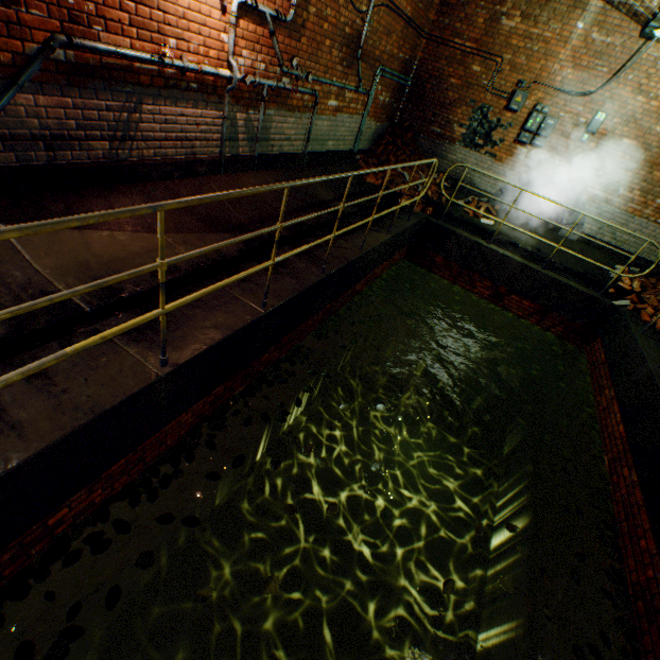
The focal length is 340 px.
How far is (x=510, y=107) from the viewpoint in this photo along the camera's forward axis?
8.21m

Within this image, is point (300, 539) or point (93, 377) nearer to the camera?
point (93, 377)

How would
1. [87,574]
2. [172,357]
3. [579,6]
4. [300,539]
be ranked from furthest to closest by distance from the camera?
[579,6] > [300,539] > [87,574] > [172,357]

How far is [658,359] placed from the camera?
220 inches

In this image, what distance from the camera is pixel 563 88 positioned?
776cm

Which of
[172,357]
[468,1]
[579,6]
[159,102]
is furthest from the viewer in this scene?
[468,1]

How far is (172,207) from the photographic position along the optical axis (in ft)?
6.48

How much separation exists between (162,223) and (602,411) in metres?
7.20

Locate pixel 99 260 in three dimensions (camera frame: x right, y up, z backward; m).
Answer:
(-2.19, 0.66, -3.23)

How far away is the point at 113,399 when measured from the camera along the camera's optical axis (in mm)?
2360

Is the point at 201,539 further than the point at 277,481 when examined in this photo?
No

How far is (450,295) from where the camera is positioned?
879 cm

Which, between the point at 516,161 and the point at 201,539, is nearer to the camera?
the point at 201,539

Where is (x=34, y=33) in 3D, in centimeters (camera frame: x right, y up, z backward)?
(-238, 239, -275)

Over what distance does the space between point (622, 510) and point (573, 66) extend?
351 inches

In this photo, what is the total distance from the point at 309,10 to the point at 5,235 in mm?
5756

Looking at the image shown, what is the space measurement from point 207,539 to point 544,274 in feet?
27.9

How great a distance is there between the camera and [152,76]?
12.0 ft

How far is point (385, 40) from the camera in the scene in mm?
7173

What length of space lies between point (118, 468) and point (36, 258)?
1943 millimetres

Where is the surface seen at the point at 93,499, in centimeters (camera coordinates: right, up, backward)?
(-194, -139, -279)

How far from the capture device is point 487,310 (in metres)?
8.49

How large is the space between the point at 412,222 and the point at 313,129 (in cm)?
279
